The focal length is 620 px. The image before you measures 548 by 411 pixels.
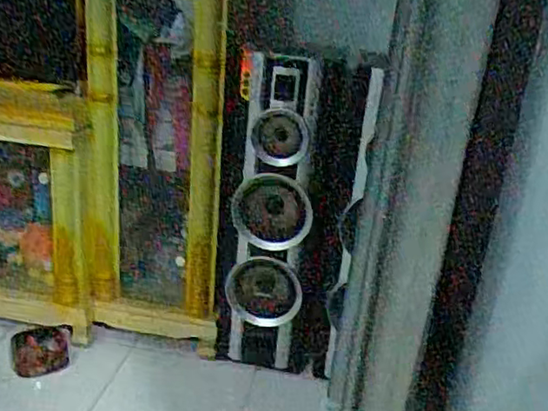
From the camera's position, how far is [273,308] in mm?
1776

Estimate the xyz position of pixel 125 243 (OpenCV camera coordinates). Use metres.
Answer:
(-0.449, 0.115, 1.898)

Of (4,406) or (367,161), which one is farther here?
(4,406)

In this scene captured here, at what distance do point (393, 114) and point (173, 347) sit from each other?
3.289ft

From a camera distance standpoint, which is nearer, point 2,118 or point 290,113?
point 290,113

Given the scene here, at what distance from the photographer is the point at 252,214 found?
1.714 m

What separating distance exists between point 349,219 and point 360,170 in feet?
0.502

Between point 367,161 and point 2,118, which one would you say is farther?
point 2,118

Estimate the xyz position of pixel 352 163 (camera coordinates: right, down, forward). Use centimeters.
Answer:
(19.0, -10.1, 150.6)

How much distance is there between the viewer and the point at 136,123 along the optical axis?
1.707 m

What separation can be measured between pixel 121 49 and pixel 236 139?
1.191 feet

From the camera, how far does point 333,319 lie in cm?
172.5

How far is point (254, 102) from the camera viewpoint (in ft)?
5.008

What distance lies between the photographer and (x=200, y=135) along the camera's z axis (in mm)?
1658

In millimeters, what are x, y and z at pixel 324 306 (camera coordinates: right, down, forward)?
(139, 278, 1717)

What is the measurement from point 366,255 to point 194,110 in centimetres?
58.3

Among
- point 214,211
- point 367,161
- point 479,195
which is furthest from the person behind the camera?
point 214,211

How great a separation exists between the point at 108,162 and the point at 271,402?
0.805 m

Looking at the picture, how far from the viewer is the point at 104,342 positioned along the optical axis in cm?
186.9

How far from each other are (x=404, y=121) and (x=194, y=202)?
71.2 centimetres

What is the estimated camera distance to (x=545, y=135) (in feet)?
2.874

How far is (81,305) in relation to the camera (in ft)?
6.155

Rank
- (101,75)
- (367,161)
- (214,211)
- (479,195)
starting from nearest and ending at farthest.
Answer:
(479,195) → (367,161) → (101,75) → (214,211)
